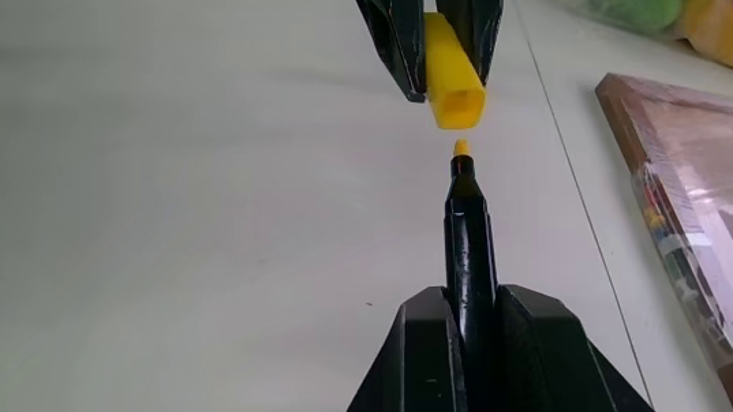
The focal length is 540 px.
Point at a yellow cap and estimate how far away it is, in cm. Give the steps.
Position in the image: (457, 93)
Opposite edges: (426, 71), (473, 69)
Size in pixels = √((473 − 426)² + (71 − 69)²) = 47 px
True size ≈ 1.0 cm
Depth = focal length × true size / size in pixels = 540 × 1.0 / 47 = 11.5 cm
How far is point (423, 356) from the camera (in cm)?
6.8
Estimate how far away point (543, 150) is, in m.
0.348
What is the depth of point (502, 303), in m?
0.090
